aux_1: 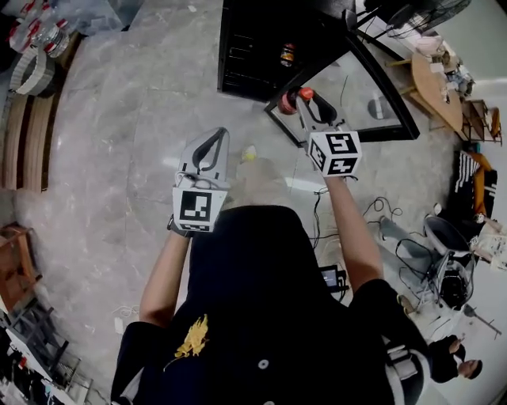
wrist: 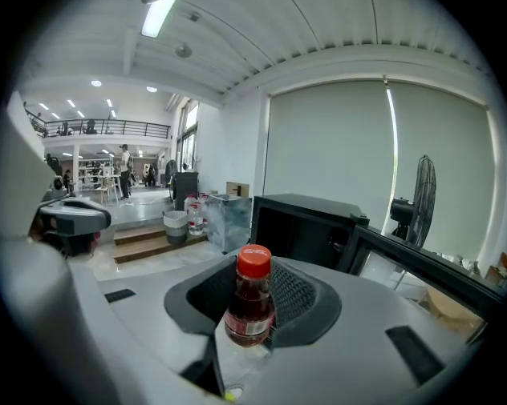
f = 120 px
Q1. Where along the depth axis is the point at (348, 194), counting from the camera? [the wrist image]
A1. 3.9 feet

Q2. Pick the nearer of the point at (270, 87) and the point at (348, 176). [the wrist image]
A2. the point at (348, 176)

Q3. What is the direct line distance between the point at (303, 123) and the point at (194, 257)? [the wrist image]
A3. 7.8 feet

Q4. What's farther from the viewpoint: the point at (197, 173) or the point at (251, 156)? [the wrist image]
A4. the point at (197, 173)

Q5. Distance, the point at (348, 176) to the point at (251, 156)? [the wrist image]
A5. 4.5 feet

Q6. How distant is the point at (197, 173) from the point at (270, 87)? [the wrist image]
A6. 7.2 feet

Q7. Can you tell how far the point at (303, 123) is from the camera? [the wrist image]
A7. 4.6 feet

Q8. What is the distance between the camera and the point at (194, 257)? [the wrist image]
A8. 4.9 feet

